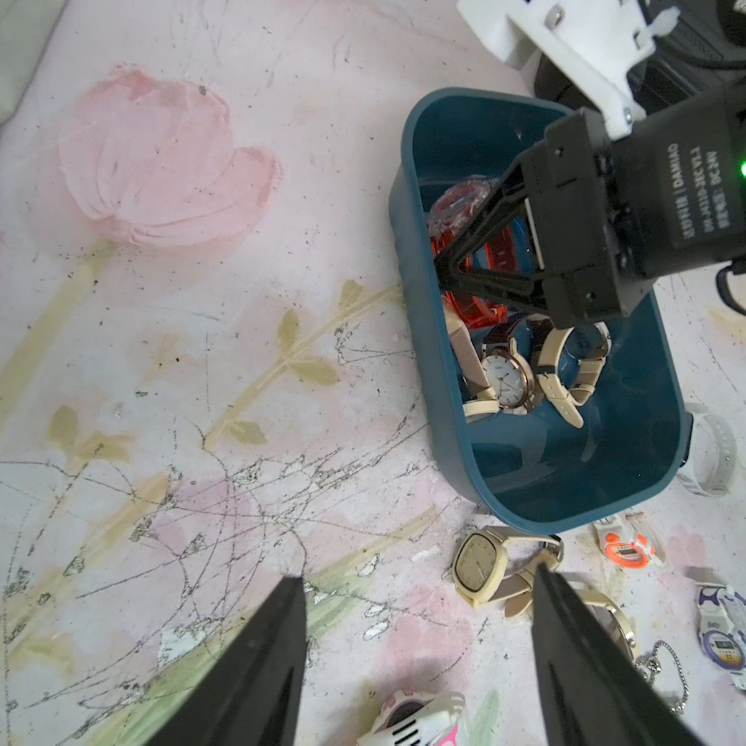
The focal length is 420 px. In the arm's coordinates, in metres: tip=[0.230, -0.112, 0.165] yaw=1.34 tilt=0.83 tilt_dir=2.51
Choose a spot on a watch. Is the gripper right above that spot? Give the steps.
Watch: pixel (564, 397)
Spot straight below the gripper: (314, 535)
Error right in the picture ≈ 0.151 m
Error up in the picture ≈ 0.077 m
Picture right, in the arm's axes = (cos(yaw), sin(yaw)) = (cos(1.34), sin(1.34)) = (0.229, 0.973)
Picture up, in the arm's axes = (-sin(yaw), cos(yaw)) = (-0.973, 0.229)
Move = error right × picture right + error up × picture up = 0.151 × (0.229, 0.973) + 0.077 × (-0.973, 0.229) = (-0.040, 0.165) m
Goal = tip + move = (0.230, -0.112) + (-0.040, 0.165) = (0.190, 0.053) m
Length of the move = √((-0.040)² + 0.165²) = 0.170 m
Lined up (within 0.02 m)? 0.170 ≥ 0.02, so no
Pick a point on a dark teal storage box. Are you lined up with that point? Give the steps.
Dark teal storage box: pixel (551, 475)
Spot straight below the gripper: (314, 535)
Error right in the picture ≈ 0.157 m
Error up in the picture ≈ 0.032 m
Picture right, in the arm's axes = (cos(yaw), sin(yaw)) = (cos(1.34), sin(1.34)) = (0.229, 0.973)
Picture up, in the arm's axes = (-sin(yaw), cos(yaw)) = (-0.973, 0.229)
Move = error right × picture right + error up × picture up = 0.157 × (0.229, 0.973) + 0.032 × (-0.973, 0.229) = (0.005, 0.160) m
Goal = tip + move = (0.230, -0.112) + (0.005, 0.160) = (0.235, 0.048) m
Length of the move = √(0.005² + 0.160²) = 0.160 m
Lined up (within 0.02 m)? 0.160 ≥ 0.02, so no
